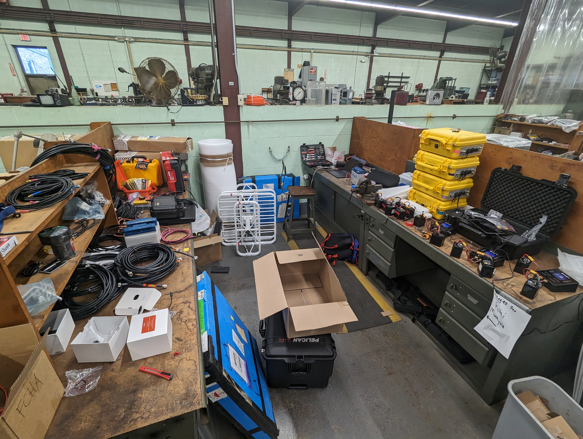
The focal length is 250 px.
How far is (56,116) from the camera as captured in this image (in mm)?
2754

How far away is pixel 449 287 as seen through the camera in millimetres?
1628

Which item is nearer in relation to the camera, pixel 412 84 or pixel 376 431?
pixel 376 431

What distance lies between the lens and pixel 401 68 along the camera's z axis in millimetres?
6738

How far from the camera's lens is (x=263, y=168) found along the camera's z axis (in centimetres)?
369

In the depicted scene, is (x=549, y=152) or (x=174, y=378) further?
(x=549, y=152)

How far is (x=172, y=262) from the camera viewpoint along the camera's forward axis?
152 cm

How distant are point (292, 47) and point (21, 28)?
4919 millimetres

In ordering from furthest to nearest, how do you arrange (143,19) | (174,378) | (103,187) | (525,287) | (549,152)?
(143,19)
(549,152)
(103,187)
(525,287)
(174,378)

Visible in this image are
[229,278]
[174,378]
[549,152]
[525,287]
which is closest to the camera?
[174,378]

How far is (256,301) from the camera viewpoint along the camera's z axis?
2199 millimetres

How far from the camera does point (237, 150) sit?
136 inches

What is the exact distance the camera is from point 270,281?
1472 millimetres

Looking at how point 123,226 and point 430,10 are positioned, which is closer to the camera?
point 123,226

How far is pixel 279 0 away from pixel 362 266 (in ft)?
19.0

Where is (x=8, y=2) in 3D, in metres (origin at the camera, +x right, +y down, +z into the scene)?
(-4.76, -3.65, 4.22)

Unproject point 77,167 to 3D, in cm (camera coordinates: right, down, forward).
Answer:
(-131, -32, 153)

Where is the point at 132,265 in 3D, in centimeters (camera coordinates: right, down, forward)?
(-91, 26, 143)

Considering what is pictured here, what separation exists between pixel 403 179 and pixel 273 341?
2.01 metres

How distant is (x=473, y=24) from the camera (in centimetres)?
687

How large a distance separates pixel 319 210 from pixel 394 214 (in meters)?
1.66

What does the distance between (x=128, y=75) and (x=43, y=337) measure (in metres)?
6.10

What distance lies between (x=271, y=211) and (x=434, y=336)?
2.13 m
